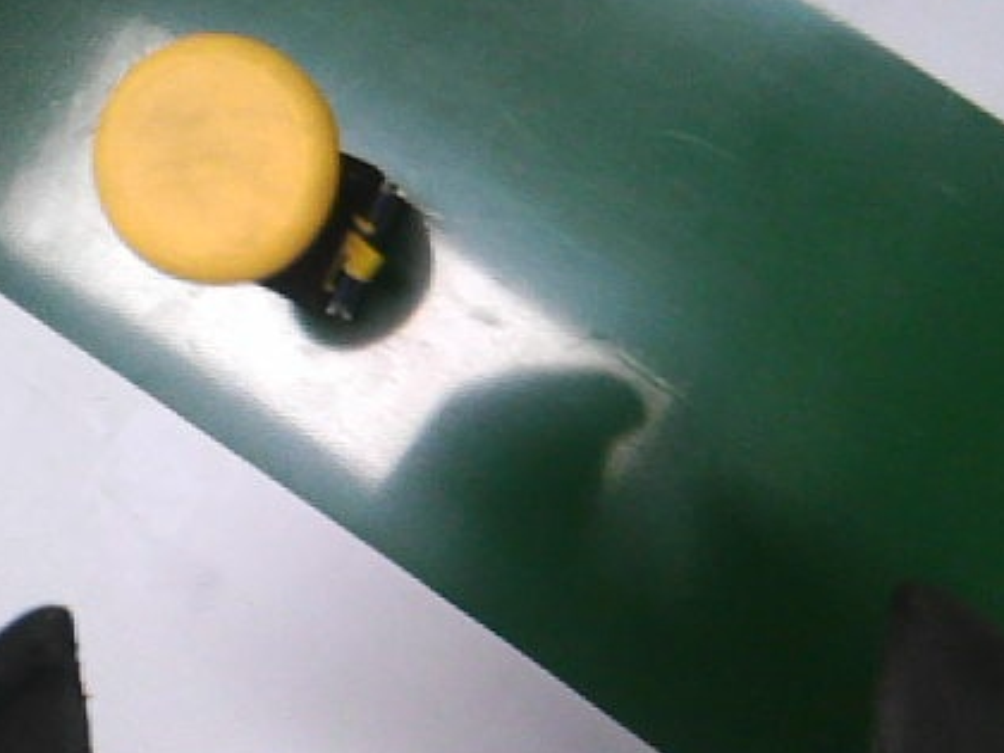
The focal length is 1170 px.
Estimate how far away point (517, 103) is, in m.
0.25
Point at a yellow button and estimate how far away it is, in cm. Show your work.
Location: (213, 137)
Edges: (216, 34), (216, 280)
Apparent span = 280 − 34 = 246 px
True span ≈ 3.2 cm
Distance from the camera = focal length × true span / apparent span = 1170 × 3.2 / 246 = 15.2 cm
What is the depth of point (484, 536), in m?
0.24
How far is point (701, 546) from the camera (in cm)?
24.2
